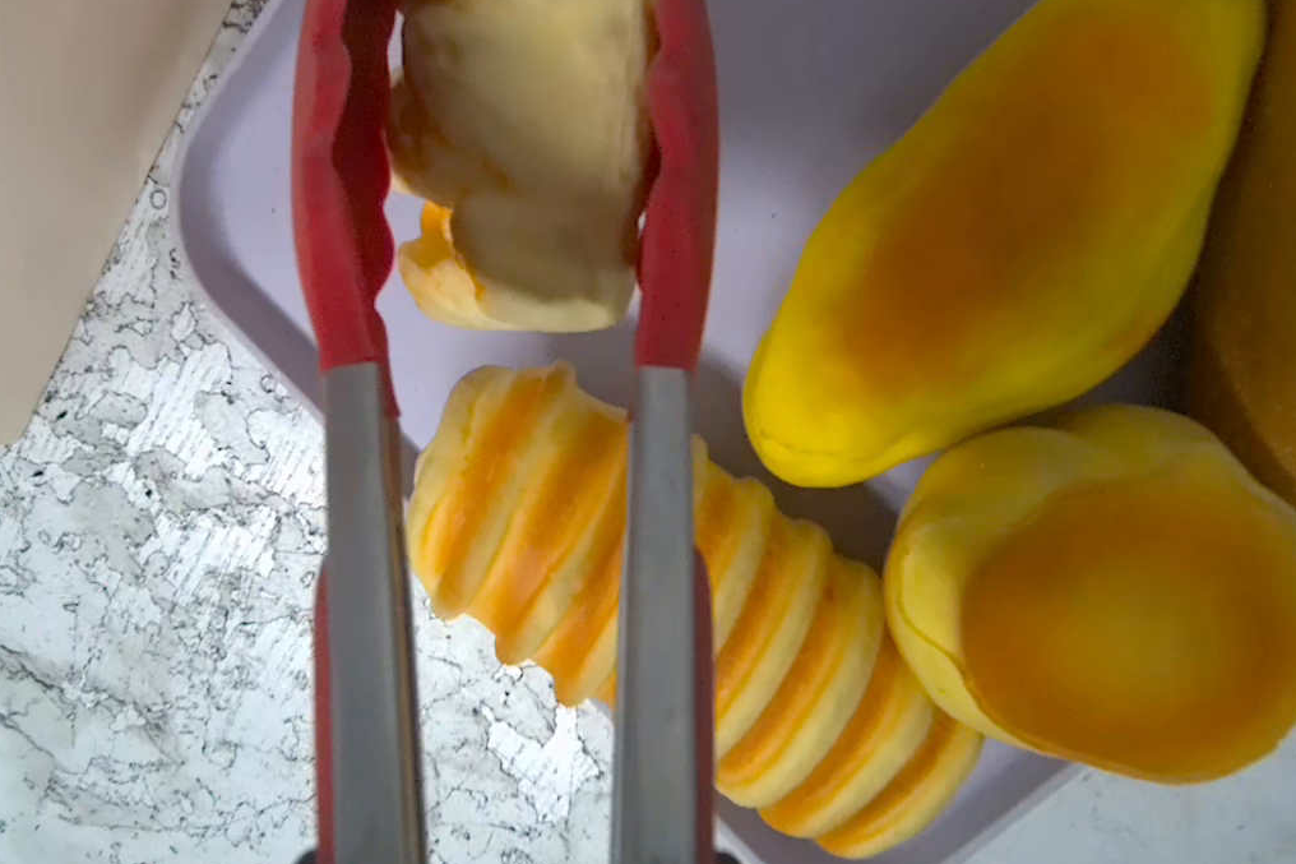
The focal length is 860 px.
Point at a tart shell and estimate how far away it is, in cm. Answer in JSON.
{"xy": [1121, 591], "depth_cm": 16.3}
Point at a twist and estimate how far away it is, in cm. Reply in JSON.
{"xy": [524, 33], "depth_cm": 10.8}
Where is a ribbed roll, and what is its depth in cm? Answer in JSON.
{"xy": [777, 685], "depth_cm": 18.6}
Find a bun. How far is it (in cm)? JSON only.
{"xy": [1004, 221], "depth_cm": 16.7}
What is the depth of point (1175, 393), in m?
0.198
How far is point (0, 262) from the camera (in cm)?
21.5
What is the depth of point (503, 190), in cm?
11.6
